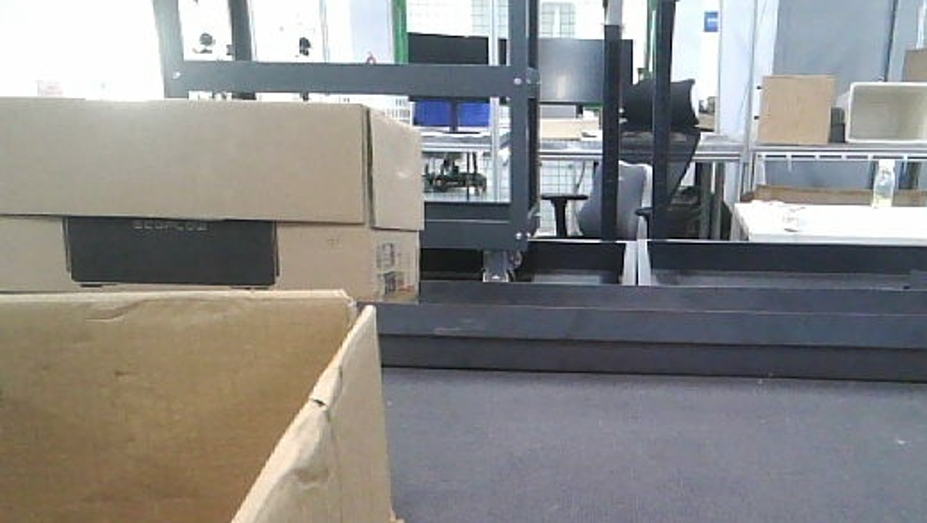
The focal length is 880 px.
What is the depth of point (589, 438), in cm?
83.9
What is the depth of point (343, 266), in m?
1.018
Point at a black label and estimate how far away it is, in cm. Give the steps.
Pixel: (155, 250)
Edges: (68, 249), (274, 254)
Apparent size = √((274 - 68)² + (254 - 249)²) = 206 px
True size ≈ 23.9 cm
Depth = focal length · true size / apparent size = 880 · 23.9 / 206 = 102.1 cm
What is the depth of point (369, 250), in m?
1.009
